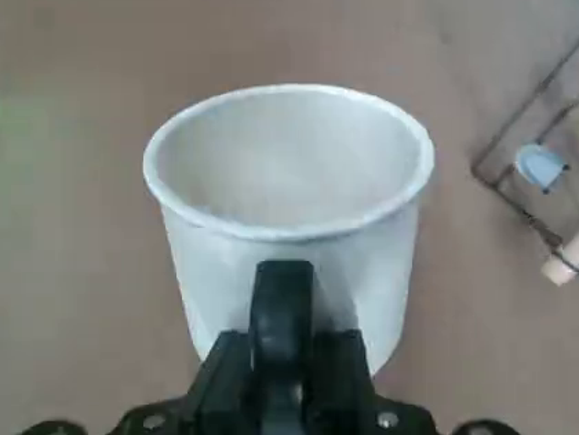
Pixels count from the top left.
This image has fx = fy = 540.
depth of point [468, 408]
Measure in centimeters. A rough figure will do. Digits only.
49
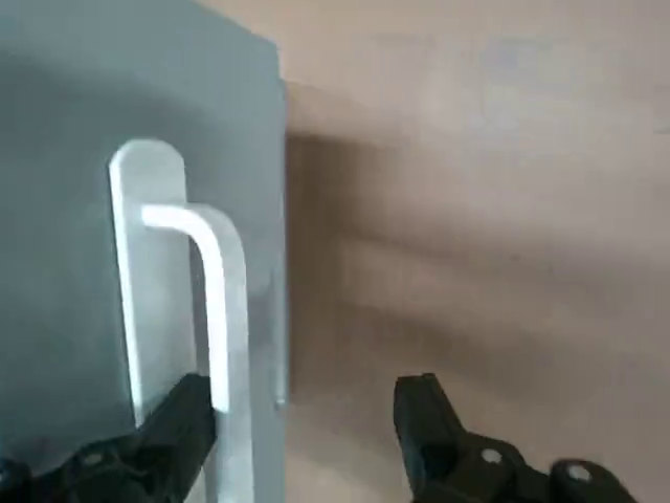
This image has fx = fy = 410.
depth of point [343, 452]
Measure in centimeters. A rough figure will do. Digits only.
44
